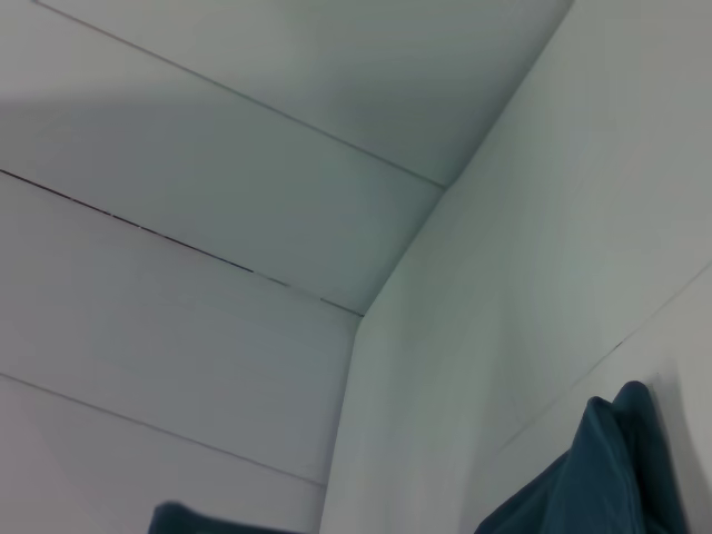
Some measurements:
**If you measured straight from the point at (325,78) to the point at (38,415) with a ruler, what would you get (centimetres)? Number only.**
68.3

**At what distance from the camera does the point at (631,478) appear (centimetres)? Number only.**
39.6

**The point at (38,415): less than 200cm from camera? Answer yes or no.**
yes

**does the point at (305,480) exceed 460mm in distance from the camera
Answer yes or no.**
yes

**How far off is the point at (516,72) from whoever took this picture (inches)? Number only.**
39.9

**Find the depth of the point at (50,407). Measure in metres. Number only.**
1.055

